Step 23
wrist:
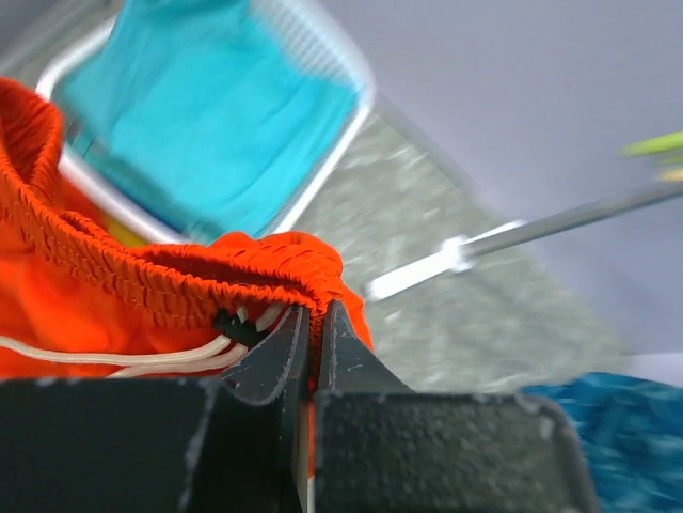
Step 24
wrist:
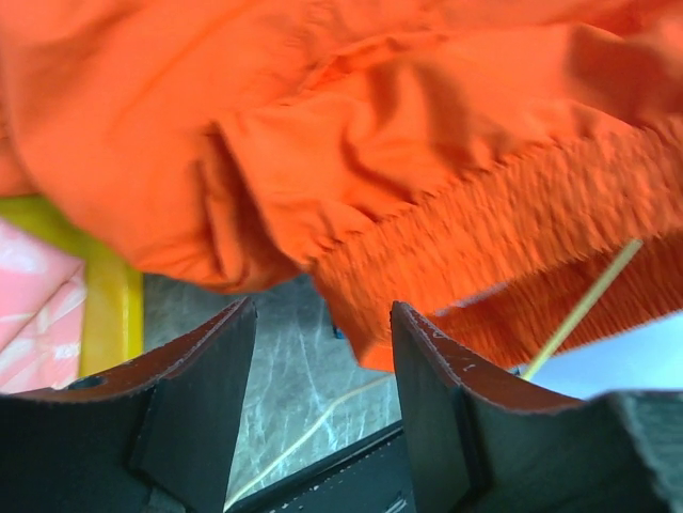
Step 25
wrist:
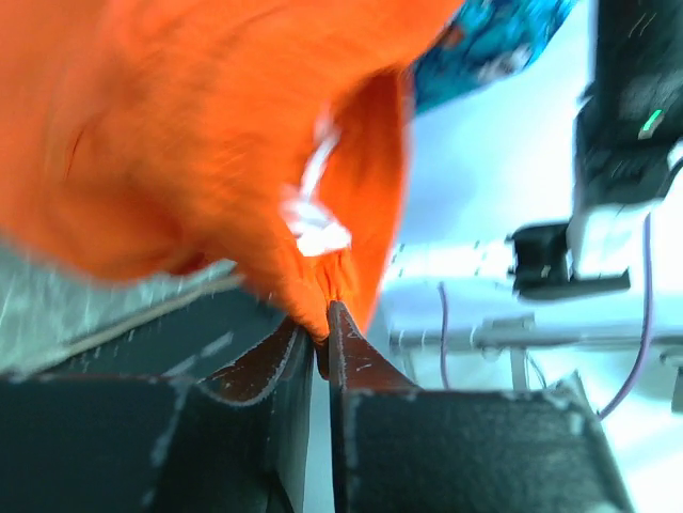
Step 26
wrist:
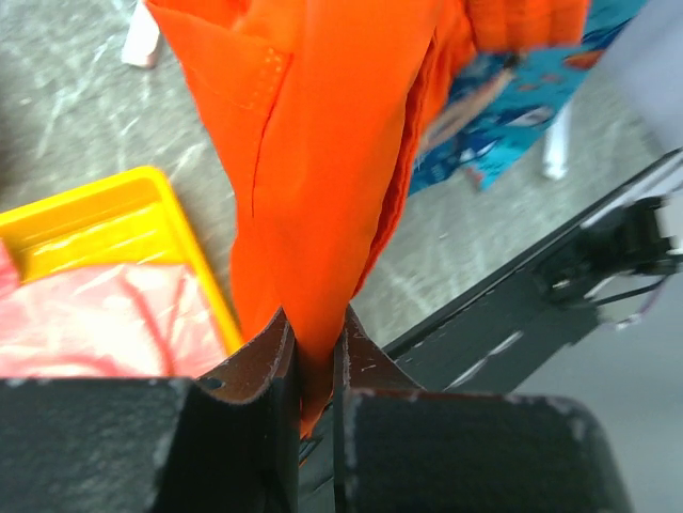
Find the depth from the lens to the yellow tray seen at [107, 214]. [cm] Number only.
43
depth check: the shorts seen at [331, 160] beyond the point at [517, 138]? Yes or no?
No.
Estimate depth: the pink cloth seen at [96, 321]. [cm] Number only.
40
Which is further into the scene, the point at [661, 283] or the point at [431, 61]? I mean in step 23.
point at [661, 283]
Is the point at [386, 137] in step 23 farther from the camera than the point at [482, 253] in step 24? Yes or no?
Yes.
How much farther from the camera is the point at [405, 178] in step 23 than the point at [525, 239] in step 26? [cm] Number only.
10
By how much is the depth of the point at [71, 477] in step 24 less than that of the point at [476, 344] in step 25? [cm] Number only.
84
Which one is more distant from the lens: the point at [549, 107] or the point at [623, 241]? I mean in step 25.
point at [549, 107]
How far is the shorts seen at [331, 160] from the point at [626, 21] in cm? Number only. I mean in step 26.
37
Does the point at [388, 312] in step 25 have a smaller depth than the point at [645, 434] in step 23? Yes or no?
No.
